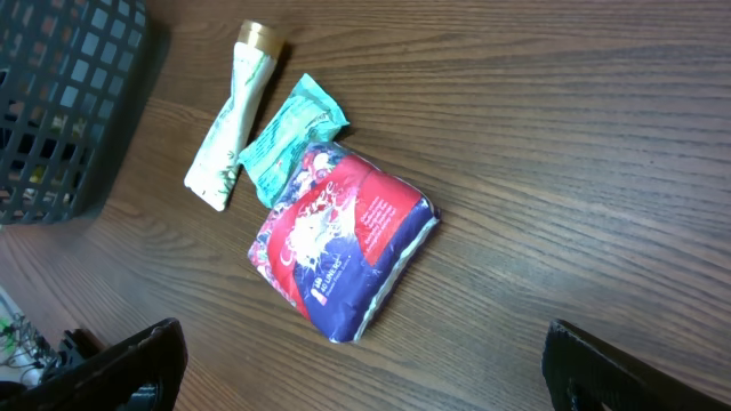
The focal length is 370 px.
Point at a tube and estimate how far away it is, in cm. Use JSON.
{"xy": [211, 175], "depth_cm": 42.6}
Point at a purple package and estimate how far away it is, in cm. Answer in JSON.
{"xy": [351, 222], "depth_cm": 28.5}
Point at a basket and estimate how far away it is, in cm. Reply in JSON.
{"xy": [74, 46], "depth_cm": 45.6}
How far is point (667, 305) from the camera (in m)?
0.230
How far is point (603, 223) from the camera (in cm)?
25.4
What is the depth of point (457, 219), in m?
0.304
